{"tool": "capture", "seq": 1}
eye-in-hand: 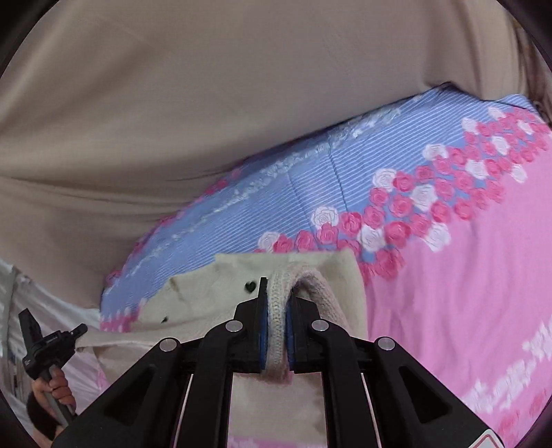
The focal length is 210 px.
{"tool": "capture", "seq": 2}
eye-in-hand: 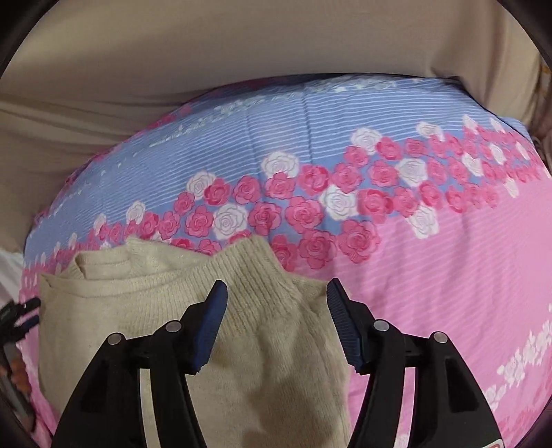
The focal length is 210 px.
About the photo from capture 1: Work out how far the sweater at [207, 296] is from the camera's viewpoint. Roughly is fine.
around 0.33 metres
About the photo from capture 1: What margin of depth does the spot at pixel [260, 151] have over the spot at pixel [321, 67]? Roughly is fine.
around 0.19 metres
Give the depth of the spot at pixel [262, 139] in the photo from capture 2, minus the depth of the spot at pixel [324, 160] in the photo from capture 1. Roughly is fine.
-0.09 metres
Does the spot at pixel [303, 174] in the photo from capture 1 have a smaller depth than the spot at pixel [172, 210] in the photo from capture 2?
nope
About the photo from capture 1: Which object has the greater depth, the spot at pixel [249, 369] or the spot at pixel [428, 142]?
the spot at pixel [428, 142]
